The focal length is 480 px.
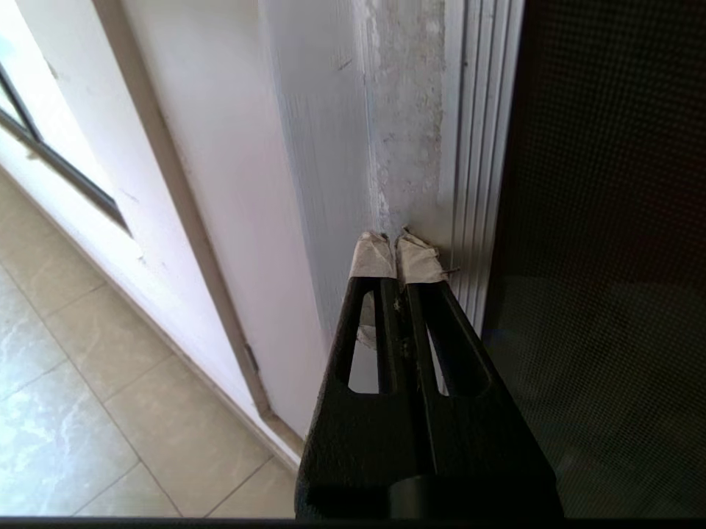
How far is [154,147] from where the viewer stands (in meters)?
0.751

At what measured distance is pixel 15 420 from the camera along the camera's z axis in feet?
5.064

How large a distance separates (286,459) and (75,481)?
0.652 meters

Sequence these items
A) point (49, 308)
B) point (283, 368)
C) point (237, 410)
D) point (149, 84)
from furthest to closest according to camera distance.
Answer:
point (49, 308) > point (237, 410) > point (283, 368) > point (149, 84)

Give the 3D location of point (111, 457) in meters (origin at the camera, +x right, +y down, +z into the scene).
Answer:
(-0.745, 0.595, 1.450)

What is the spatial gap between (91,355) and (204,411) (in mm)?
504

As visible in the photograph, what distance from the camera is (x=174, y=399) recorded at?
161.7 centimetres

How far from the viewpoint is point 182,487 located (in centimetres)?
141.5

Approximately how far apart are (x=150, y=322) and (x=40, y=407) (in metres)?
0.439

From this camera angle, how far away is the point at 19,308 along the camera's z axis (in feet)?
6.132

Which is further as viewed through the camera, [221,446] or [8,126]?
[8,126]

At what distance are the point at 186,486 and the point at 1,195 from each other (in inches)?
76.01

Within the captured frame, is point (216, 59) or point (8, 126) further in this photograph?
point (8, 126)

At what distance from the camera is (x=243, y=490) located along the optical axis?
1394 millimetres

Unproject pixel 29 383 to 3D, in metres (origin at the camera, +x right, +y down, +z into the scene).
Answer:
(-1.126, 0.415, 1.632)

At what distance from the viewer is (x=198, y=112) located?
602mm

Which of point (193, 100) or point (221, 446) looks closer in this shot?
point (193, 100)

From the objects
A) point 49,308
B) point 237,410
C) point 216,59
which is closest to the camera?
point 216,59

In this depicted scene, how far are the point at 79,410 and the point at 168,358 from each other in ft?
1.047

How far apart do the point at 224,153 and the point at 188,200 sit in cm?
22.4

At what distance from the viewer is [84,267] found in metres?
2.039

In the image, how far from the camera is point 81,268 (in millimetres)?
2032

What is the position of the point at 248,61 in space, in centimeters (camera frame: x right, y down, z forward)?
(-10.4, -20.2, 47.2)
